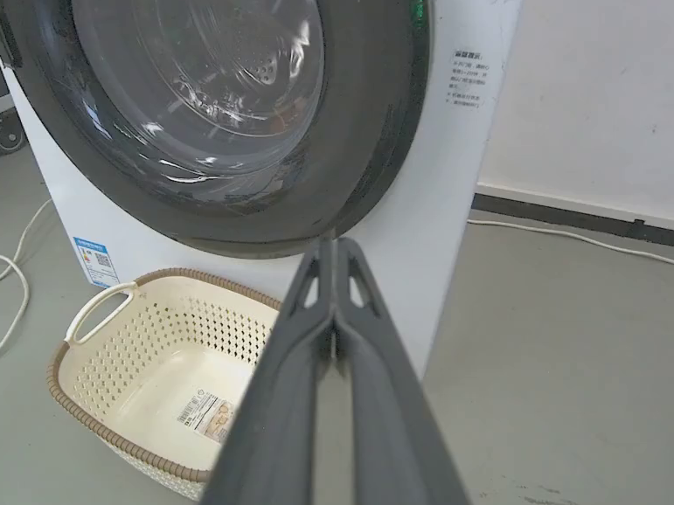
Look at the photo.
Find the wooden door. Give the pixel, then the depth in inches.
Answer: not in view
